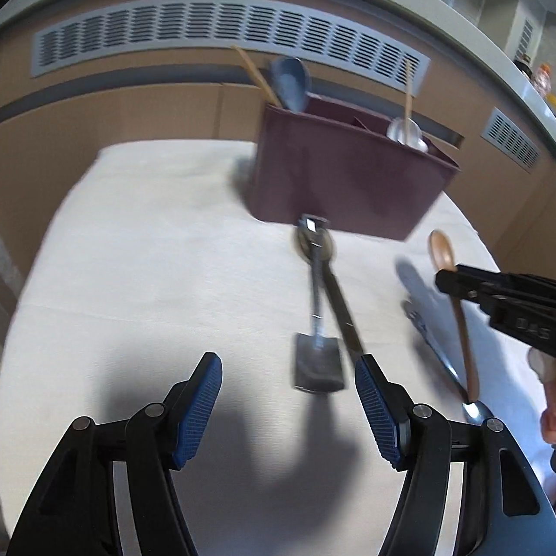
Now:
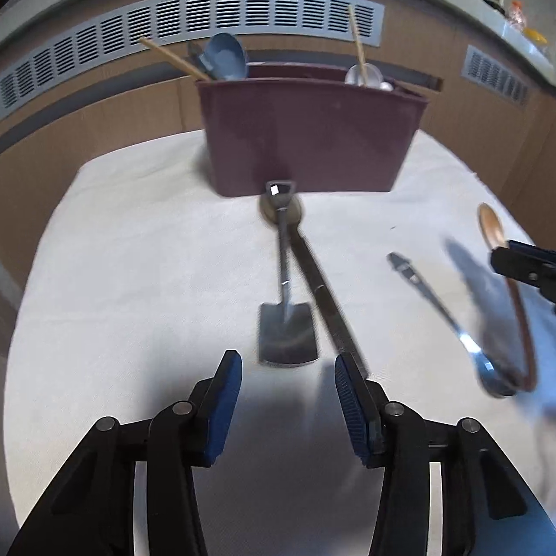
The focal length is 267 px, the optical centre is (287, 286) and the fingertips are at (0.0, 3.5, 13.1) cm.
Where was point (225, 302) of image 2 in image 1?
[260, 326]
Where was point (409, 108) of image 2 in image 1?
[443, 172]
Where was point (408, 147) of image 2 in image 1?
[430, 205]
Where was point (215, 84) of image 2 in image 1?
[289, 114]
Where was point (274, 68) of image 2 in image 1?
[329, 105]
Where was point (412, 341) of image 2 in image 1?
[418, 379]
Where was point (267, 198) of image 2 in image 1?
[303, 231]
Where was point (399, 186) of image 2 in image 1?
[414, 237]
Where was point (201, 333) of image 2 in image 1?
[237, 354]
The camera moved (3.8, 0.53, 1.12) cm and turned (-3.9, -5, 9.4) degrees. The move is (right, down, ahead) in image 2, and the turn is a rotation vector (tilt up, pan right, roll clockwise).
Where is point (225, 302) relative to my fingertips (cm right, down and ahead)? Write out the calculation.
Same point in image 1: (260, 326)
Lens distortion: small
With the camera's turn undone = (260, 326) rotated by (3.9, 5, -9.4) degrees = (289, 309)
Disparity in x = 289 − 225 = 64 px
Pixels from centre = 289 − 287 = 2 px
Depth = (focal length × move right − pixels from centre × move ahead) / disparity = (267 × 3.8 − 2 × 1.12) / 64 = (1014.6 − 2.24) / 64 = 1012.36 / 64 = 15.8 cm
Right of the camera = (x − centre x) × depth / focal length = (225 − 287) × 15.8 / 267 = -3.7 cm
Down from the camera = (y − centre y) × depth / focal length = (302 − 286) × 15.8 / 267 = 0.9 cm
Offset = (right, down, depth) − fingertips = (-3.7, 0.9, 15.8) − (0.0, 3.5, 13.1) = (-3.7, -2.6, 2.7) cm
Is that point where the fingertips would close? no
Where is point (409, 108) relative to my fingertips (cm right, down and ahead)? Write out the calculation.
Same point in image 1: (443, 172)
Lens distortion: large, but it has little effect on this depth
With the camera's turn undone = (443, 172) rotated by (3.9, 5, -9.4) degrees = (458, 114)
Disparity in x = 458 − 409 = 49 px
Pixels from centre = 458 − 287 = 171 px
Depth = (focal length × move right − pixels from centre × move ahead) / disparity = (267 × 3.8 − 171 × 1.12) / 49 = (1014.6 − 191.52) / 49 = 823.08 / 49 = 16.8 cm
Right of the camera ≈ 10.2 cm
Down from the camera ≈ -14.8 cm
Offset = (right, down, depth) − fingertips = (10.2, -14.8, 16.8) − (0.0, 3.5, 13.1) = (10.2, -18.3, 3.7) cm
Is that point where the fingertips would close? no
